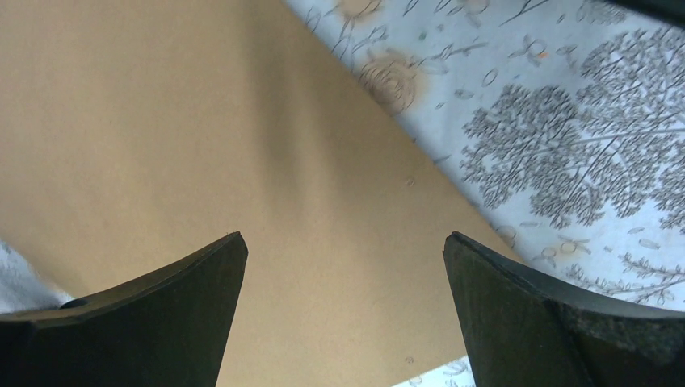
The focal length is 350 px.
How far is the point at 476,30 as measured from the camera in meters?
0.14

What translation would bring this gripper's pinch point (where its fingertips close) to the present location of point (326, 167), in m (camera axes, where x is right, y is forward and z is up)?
(-0.009, 0.036, 0.034)

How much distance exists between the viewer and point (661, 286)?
0.553 ft

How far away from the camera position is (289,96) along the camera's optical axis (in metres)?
0.17

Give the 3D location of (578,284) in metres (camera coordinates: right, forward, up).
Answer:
(0.121, 0.179, -0.045)

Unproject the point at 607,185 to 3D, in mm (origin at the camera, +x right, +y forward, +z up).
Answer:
(117, 155, 5)

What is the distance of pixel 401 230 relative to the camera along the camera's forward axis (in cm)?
19.1

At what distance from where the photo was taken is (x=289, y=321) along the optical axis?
245 mm

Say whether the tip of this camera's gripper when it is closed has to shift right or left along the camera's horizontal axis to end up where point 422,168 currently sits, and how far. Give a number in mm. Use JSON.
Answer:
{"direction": "right", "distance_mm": 39}

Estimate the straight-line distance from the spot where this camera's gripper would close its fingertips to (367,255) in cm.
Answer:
5.8

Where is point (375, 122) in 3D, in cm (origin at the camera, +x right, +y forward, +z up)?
(1.4, 16.9, 3.6)

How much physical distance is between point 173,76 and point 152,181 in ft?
0.23

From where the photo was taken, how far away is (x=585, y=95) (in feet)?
0.47

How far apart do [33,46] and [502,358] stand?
0.910 ft

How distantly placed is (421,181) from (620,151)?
0.280 feet

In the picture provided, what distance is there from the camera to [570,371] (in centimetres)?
6.5

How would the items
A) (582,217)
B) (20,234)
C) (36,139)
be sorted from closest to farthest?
1. (582,217)
2. (36,139)
3. (20,234)

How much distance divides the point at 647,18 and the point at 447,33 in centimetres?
7.0

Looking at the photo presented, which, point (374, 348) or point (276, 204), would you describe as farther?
point (374, 348)

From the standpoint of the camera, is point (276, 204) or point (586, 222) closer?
point (586, 222)

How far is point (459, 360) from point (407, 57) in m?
0.18

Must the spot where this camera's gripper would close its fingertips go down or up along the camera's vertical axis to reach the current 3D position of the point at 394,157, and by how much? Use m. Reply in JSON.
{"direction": "up", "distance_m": 0.038}

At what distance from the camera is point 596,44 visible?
0.13 meters

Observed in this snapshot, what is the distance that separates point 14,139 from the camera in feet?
0.77

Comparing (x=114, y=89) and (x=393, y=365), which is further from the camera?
(x=393, y=365)

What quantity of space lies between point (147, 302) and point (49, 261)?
292 millimetres

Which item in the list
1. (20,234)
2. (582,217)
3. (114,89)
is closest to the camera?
(582,217)
